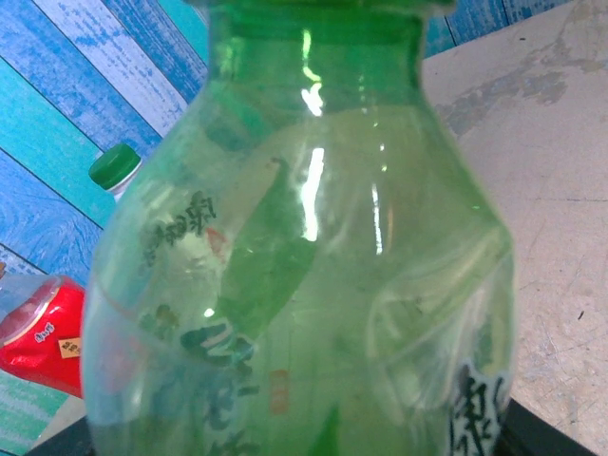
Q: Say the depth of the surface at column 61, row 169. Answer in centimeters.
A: 52.7
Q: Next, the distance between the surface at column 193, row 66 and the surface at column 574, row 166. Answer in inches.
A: 25.9
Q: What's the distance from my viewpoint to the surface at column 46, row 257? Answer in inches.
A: 19.7
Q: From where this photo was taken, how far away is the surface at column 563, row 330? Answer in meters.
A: 0.219
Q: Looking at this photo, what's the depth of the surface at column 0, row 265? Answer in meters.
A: 0.225
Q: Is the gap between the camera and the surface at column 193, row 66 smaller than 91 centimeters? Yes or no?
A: yes
